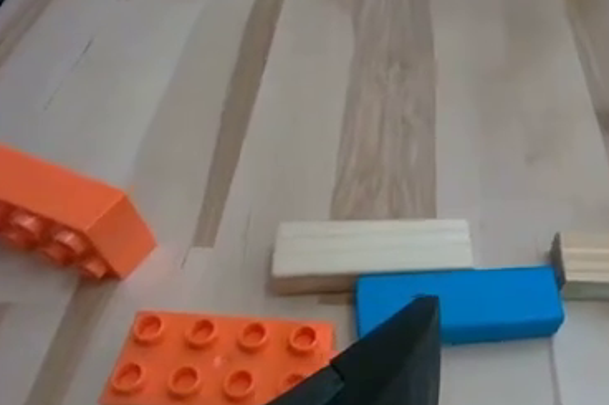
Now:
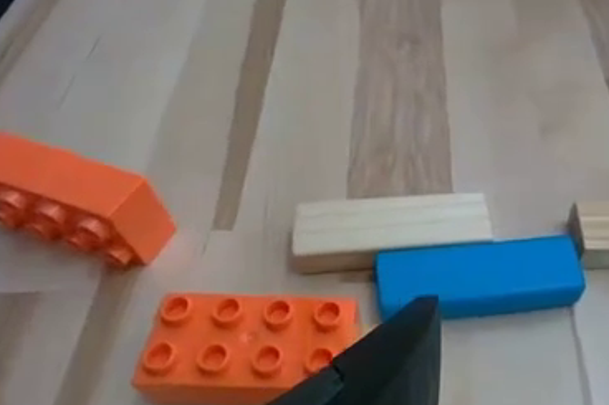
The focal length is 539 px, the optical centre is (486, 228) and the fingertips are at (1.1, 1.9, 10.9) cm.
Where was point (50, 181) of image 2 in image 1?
[27, 191]
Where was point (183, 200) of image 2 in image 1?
[163, 215]
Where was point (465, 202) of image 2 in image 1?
[449, 228]
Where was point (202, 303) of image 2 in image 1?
[176, 323]
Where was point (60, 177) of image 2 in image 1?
[38, 188]
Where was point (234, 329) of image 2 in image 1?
[207, 352]
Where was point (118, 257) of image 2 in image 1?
[93, 270]
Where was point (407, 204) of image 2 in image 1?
[390, 228]
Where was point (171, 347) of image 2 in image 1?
[141, 368]
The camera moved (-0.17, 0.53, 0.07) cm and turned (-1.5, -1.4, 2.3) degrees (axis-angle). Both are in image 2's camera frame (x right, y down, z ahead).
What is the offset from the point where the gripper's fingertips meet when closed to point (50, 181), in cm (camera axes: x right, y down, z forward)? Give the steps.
Match in image 1: (27, 191)
Lens distortion: small
With the camera's turn undone = (27, 191) rotated by (1.5, 1.4, -2.3) degrees = (47, 196)
Parallax in y = 196 − 181 = 15 px
Pixels from centre = 196 − 228 = -32 px
Depth = (focal length × move down − pixels from centre × move ahead) ÷ parallax = (539 × 0.53 − (-32) × 0.07) ÷ 15 = (285.67 − (-2.24)) ÷ 15 = 287.91 ÷ 15 = 19.2 cm
Right of the camera ≈ -15.8 cm
Down from the camera ≈ -1.7 cm
Offset = (right, down, depth) − fingertips = (-15.8, -1.7, 19.2) − (1.1, 1.9, 10.9) = (-16.9, -3.6, 8.3) cm
Between the fingers? no
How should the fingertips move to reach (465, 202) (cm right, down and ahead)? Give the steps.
Match in image 1: (449, 228)
Lens distortion: small
With the camera's turn undone = (449, 228) rotated by (1.5, 1.4, -2.3) degrees = (462, 215)
Parallax in y = 215 − 202 = 13 px
Pixels from centre = 215 − 228 = -13 px
Depth = (focal length × move down − pixels from centre × move ahead) ÷ parallax = (539 × 0.53 − (-13) × 0.07) ÷ 13 = (285.67 − (-0.91)) ÷ 13 = 286.58 ÷ 13 = 22.0 cm
Right of the camera = (x − centre x) × depth ÷ focal length = (465 − 486) × 22.0 ÷ 539 = -0.9 cm
Down from the camera = (y − centre y) × depth ÷ focal length = (202 − 228) × 22.0 ÷ 539 = -1.1 cm
Offset = (right, down, depth) − fingertips = (-0.9, -1.1, 22.0) − (1.1, 1.9, 10.9) = (-2.0, -3.0, 11.1) cm
Between the fingers? no
